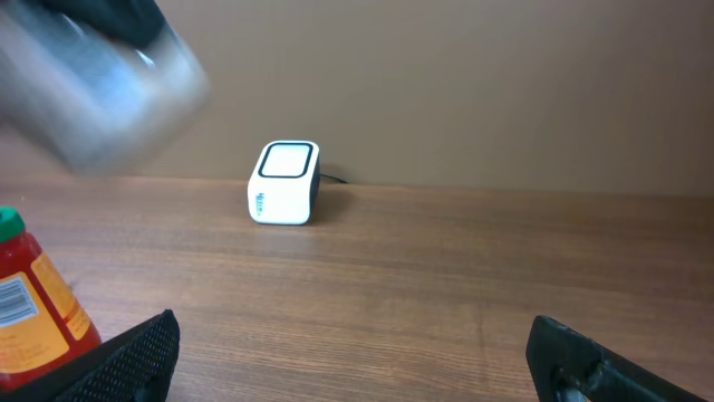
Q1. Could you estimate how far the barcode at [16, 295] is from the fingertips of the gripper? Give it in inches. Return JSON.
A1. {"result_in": 10.3}

